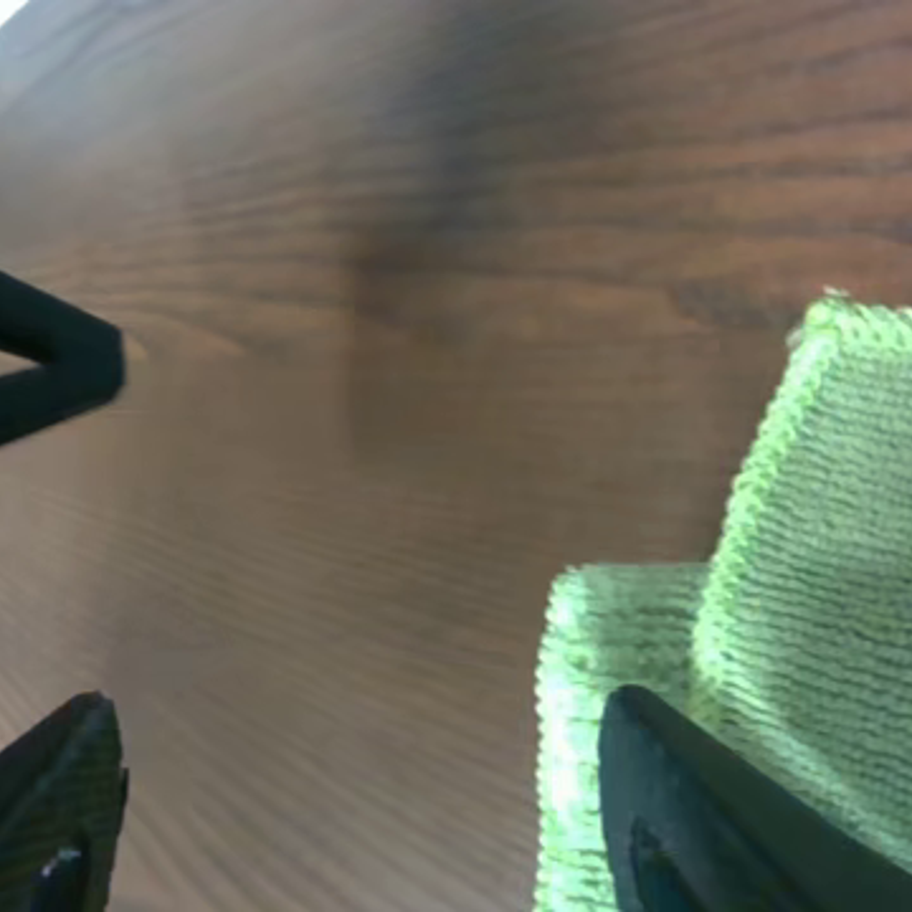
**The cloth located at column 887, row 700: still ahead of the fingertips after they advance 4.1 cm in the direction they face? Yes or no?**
no

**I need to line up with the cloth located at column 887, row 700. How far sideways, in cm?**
right 7.5 cm

